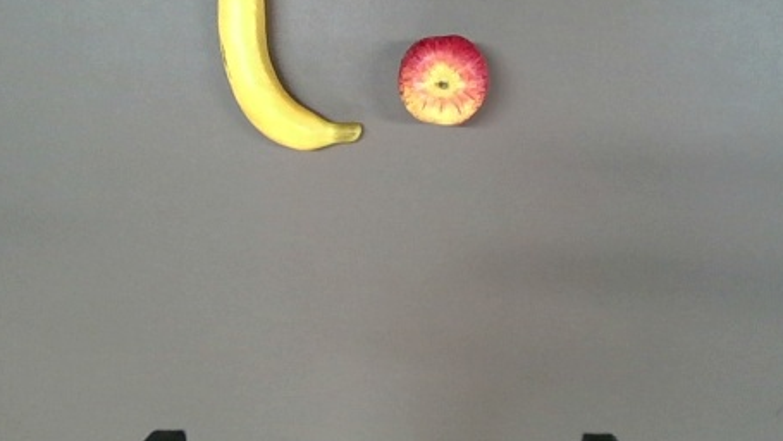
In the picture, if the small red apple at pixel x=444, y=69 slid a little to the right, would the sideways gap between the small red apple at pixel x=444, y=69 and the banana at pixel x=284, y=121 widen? Yes.
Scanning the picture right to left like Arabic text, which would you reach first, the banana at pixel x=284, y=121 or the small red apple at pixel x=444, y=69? The small red apple.
